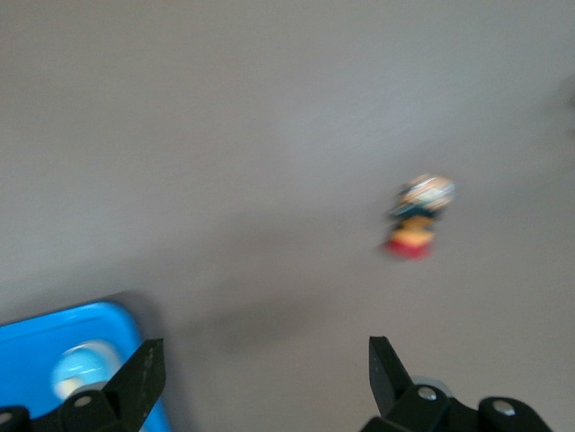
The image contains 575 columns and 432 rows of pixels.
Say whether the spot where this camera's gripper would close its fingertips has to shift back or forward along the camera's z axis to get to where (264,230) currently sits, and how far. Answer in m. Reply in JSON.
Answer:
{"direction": "forward", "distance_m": 0.204}

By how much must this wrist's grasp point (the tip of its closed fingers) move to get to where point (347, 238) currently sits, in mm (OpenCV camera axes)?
(71, -38, 199)

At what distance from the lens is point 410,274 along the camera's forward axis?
0.364 metres

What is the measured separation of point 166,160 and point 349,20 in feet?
0.768

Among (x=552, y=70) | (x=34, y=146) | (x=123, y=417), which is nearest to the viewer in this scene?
(x=123, y=417)

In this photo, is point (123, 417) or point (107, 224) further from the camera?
point (107, 224)

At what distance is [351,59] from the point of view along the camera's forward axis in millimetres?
346

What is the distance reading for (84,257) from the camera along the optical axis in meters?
0.381

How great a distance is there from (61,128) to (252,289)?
0.876ft

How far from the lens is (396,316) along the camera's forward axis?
1.212ft

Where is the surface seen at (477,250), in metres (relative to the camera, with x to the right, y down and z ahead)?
(0.195, 0.034, 0.358)

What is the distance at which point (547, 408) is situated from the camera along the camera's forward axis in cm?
37.1

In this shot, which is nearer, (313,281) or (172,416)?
(313,281)

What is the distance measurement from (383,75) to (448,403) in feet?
1.043

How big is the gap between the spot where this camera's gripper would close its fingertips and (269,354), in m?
0.236

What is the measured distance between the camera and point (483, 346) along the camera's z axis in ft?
1.209

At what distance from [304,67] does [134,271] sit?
0.281 metres

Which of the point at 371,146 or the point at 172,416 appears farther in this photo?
the point at 172,416

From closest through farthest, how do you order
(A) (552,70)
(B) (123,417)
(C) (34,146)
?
1. (B) (123,417)
2. (A) (552,70)
3. (C) (34,146)

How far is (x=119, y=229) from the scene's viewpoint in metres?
0.376

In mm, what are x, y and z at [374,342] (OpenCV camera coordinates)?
(34, 50, 139)

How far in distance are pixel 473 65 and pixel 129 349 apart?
1.473ft

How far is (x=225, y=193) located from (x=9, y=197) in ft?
0.795

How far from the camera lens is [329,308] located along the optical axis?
1.222ft

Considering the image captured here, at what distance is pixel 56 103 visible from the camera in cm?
36.6

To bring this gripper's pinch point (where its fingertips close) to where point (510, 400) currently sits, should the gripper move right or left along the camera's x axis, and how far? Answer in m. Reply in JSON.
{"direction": "right", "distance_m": 0.074}

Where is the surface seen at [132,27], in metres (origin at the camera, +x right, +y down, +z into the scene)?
(-0.162, -0.195, 0.354)
